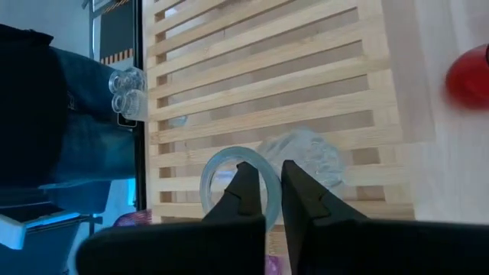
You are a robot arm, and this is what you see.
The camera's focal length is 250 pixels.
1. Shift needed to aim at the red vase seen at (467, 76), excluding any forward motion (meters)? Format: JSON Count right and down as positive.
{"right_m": 0.22, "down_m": -0.02}
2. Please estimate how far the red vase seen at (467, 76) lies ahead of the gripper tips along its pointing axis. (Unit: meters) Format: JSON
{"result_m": 0.16}
